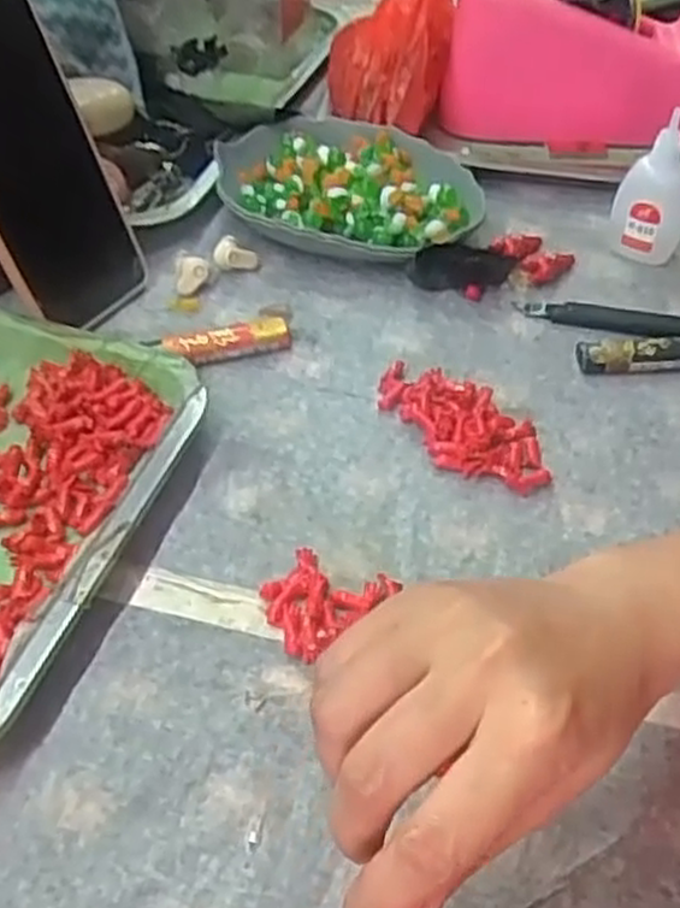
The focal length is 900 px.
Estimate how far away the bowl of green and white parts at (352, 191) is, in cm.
57.2
